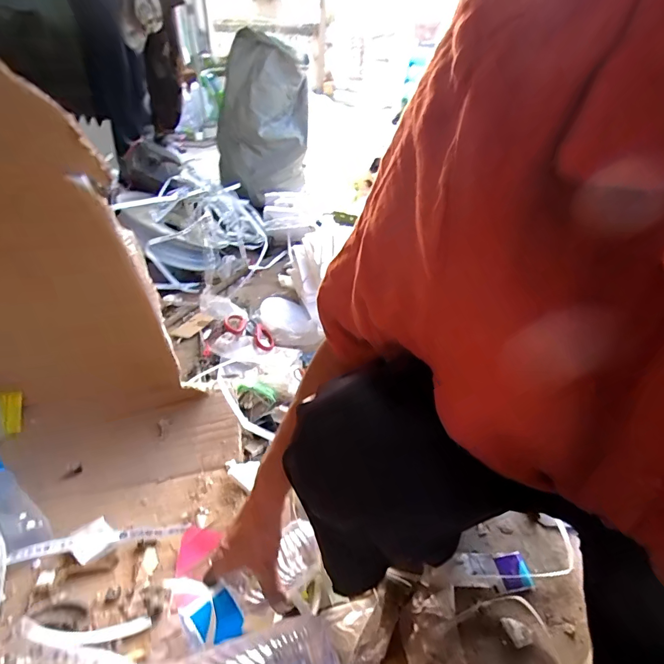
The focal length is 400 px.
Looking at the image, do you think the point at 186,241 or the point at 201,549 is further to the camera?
the point at 186,241

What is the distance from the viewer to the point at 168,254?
3.519 feet

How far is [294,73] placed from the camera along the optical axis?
1.53 m

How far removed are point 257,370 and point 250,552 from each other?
45.2 centimetres

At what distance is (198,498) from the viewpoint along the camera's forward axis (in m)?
0.58

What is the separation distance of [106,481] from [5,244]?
0.40m

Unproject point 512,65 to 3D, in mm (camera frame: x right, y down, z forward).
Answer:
(65, -97, 144)

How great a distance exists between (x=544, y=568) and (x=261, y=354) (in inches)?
24.48

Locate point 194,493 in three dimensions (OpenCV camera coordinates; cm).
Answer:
(-20.1, 23.7, 58.1)

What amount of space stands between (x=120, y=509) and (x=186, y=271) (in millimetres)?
722

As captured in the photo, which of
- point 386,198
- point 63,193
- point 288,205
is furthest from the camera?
point 288,205

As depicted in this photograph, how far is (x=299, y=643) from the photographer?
25.4 cm

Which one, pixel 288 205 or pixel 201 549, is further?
pixel 288 205

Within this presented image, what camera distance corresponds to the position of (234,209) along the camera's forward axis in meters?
1.34

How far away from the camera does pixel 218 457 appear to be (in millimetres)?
625

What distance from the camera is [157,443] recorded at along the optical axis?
0.65 meters

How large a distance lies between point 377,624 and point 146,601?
0.27m

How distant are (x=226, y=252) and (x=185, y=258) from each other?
0.461 ft

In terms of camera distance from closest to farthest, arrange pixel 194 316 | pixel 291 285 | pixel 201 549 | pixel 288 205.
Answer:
pixel 201 549
pixel 194 316
pixel 291 285
pixel 288 205

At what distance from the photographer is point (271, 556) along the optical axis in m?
0.41

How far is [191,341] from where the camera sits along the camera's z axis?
3.058 ft

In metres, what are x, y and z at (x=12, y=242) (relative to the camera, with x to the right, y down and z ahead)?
(-0.503, -0.140, 0.625)
